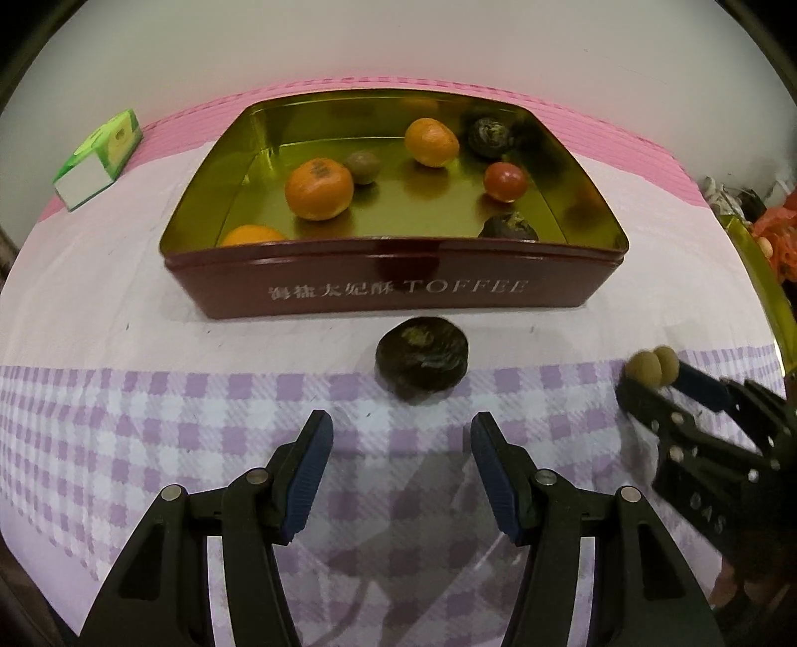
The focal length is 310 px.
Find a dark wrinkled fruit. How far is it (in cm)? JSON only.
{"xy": [422, 358], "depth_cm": 11.6}
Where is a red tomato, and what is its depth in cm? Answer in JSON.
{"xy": [504, 180], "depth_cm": 17.6}
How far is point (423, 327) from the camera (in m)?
0.127
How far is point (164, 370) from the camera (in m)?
0.129
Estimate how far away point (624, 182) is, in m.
0.250
